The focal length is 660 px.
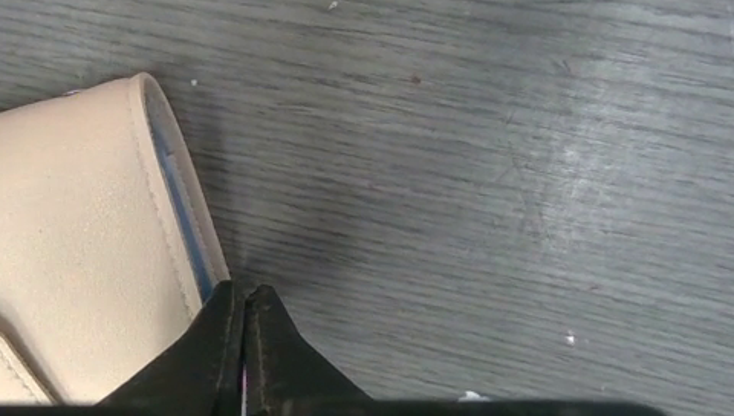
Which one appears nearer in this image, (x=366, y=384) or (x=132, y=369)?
(x=132, y=369)

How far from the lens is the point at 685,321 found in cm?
15.1

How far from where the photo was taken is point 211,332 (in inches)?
4.17

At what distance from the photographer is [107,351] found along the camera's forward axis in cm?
12.8

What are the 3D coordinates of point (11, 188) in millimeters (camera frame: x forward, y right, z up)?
(122, -71, 4)

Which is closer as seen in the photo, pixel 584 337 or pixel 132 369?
pixel 132 369

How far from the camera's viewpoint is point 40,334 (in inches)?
4.96

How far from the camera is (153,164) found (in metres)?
0.123

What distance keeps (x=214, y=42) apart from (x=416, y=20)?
0.133ft

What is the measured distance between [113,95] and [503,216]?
83 mm

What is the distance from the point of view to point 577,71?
5.30 inches

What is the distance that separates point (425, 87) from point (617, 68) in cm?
3.5

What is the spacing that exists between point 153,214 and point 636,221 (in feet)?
0.319

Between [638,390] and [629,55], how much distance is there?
0.074 m

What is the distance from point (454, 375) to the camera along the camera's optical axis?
157mm

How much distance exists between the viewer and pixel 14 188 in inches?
4.81

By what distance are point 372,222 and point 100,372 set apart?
6.6 centimetres

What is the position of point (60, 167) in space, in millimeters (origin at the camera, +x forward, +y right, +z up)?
(122, -60, 8)

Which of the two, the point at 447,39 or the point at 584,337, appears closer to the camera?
the point at 447,39

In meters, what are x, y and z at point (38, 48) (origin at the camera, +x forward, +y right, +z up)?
(0.134, -0.071, 0.035)

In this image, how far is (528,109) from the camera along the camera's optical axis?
0.137 metres
